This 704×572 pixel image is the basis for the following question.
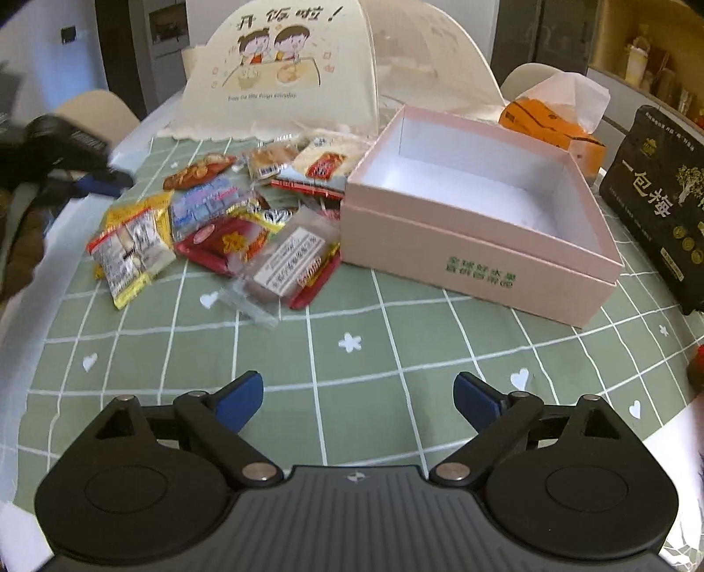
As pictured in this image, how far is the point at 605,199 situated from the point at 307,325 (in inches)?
17.33

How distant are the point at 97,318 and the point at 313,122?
1.146ft

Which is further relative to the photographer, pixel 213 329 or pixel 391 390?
pixel 213 329

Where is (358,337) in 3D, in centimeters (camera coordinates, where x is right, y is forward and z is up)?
(0.1, 20.4, -2.5)

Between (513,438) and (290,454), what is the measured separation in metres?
0.124

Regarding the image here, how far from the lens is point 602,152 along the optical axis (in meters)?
0.327

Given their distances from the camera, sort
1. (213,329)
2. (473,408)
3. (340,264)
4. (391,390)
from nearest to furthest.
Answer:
1. (473,408)
2. (391,390)
3. (213,329)
4. (340,264)

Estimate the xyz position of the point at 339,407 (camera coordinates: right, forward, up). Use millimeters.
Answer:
(-9, 174, -61)

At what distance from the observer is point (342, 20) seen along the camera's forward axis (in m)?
0.343

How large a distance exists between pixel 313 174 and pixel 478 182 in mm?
187

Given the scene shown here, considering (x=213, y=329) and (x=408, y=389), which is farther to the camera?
(x=213, y=329)

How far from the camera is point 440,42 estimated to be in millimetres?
489

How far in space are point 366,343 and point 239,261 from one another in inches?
4.45

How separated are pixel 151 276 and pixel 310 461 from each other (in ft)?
0.620

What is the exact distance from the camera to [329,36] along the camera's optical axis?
0.352 meters

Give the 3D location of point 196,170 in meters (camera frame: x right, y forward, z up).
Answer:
(-0.181, 0.319, 0.145)

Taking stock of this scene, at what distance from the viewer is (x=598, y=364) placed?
18.9 centimetres

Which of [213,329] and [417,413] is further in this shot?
[213,329]

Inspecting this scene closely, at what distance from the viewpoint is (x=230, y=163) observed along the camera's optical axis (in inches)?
13.14

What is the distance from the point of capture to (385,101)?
547 mm

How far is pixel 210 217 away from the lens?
0.257 m

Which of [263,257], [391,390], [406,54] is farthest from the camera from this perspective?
[406,54]

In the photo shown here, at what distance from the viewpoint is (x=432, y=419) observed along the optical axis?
6.67 inches
